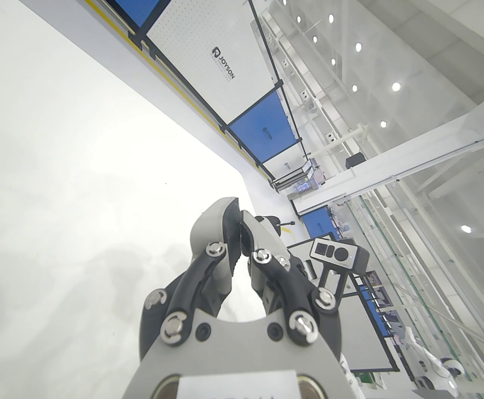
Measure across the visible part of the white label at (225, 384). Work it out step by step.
Physical span ≈ 3.4 cm
Endpoints: (179, 384), (297, 384)
Apparent span = 297 - 179 = 118 px
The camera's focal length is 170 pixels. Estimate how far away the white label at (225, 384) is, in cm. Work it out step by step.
Depth = focal length · physical span / apparent span = 170 · 3.4 / 118 = 4.9 cm
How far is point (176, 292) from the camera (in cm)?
7.1
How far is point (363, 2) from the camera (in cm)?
272.3
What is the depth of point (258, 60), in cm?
160.7
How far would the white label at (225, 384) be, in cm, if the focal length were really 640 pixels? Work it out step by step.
Depth = focal length · physical span / apparent span = 640 · 3.4 / 118 = 18.4 cm
